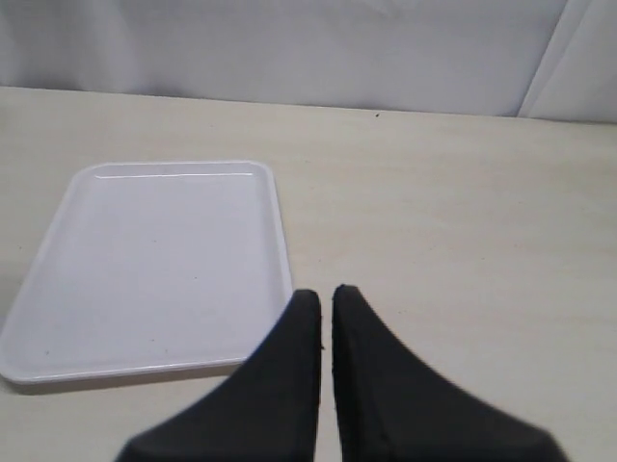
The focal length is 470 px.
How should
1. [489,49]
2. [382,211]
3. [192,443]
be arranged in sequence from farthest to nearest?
[489,49]
[382,211]
[192,443]

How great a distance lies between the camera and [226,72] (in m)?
0.654

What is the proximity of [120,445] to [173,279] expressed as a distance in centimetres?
13.5

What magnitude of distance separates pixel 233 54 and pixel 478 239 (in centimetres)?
39.7

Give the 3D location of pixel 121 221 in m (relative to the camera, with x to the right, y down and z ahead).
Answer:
(-0.173, 0.010, 0.444)

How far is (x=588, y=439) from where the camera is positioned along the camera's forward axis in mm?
303

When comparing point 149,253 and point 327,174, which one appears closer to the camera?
point 149,253

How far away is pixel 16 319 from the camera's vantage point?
0.343 metres

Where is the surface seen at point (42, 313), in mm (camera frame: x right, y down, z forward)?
(-196, 75, 355)

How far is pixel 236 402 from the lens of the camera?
6.6 centimetres

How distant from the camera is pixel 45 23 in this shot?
2.032 feet

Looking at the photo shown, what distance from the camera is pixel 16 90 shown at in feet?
2.140

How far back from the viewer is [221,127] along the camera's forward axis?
0.607 metres

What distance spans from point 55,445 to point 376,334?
0.902ft

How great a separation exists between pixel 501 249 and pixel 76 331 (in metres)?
0.367

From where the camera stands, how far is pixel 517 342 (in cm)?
36.2

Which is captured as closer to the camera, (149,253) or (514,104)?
(149,253)
